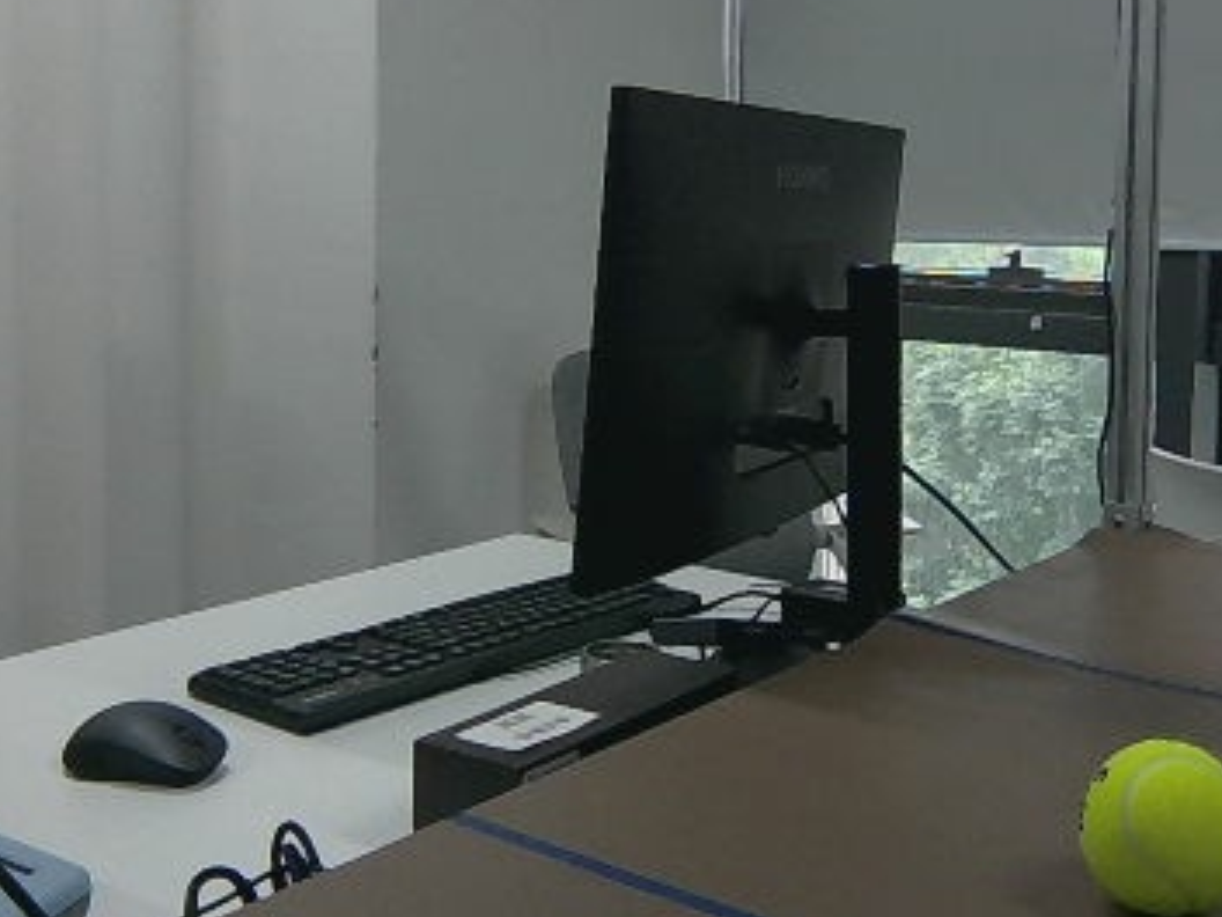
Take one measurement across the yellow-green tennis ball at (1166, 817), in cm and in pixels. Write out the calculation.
True span: about 6.6 cm
Opposite edges: (1166, 741), (1166, 915)
Apparent span = 915 - 741 = 174 px
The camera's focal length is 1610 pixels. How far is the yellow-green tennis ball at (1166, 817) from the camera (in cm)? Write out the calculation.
Depth = focal length * true span / apparent span = 1610 * 6.6 / 174 = 61.1 cm
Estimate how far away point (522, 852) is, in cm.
69.4
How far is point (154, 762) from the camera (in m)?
1.028
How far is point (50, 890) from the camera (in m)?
0.813
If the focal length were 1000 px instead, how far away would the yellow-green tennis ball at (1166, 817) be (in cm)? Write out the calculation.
Depth = focal length * true span / apparent span = 1000 * 6.6 / 174 = 37.9 cm
